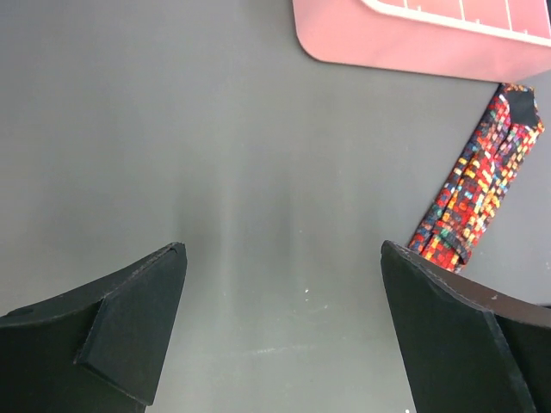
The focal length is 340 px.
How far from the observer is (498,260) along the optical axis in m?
0.35

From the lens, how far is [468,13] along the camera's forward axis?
0.33 meters

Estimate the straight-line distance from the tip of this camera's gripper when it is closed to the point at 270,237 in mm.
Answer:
102

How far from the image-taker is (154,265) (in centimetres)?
11.5

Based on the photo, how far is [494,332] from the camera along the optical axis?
6.9 cm

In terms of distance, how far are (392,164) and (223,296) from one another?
0.19 meters

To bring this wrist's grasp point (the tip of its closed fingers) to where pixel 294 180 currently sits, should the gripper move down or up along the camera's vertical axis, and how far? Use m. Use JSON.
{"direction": "up", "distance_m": 0.040}

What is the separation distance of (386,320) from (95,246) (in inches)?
9.01

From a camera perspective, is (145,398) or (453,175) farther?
(453,175)

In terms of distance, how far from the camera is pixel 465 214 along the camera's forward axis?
31.8 cm

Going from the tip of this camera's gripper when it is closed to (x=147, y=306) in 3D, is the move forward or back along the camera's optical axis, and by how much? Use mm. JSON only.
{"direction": "back", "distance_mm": 40}

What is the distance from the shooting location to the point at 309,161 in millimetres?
271

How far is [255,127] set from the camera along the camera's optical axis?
10.05 inches

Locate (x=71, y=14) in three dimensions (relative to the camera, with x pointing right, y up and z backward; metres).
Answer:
(-0.133, 0.123, -0.212)

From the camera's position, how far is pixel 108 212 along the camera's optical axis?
20.9cm

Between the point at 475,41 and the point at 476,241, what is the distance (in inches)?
7.11

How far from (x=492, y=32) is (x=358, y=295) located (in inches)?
8.90

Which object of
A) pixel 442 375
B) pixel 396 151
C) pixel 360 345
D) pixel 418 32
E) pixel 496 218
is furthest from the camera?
pixel 496 218

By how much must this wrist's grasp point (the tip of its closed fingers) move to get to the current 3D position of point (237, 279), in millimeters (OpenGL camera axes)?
(-31, -32, -88)

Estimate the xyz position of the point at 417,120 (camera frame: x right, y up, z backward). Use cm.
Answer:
(13.3, 8.4, -32.4)

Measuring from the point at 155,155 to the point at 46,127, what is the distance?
0.06 metres

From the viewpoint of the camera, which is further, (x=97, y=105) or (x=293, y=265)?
(x=293, y=265)

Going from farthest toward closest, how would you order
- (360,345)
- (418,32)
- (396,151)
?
(396,151)
(360,345)
(418,32)

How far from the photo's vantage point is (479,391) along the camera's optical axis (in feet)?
0.24

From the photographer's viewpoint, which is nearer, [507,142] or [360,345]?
[360,345]

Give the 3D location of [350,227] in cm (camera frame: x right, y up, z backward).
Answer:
(5.9, -1.7, -28.0)

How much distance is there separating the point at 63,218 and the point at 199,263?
8.6 cm
